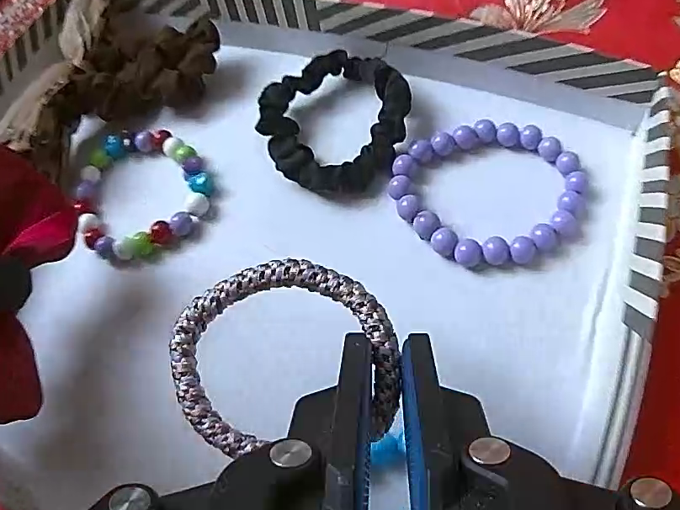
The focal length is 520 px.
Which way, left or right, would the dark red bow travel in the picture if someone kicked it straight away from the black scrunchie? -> Left.
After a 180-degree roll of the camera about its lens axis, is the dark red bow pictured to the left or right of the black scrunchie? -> Right.
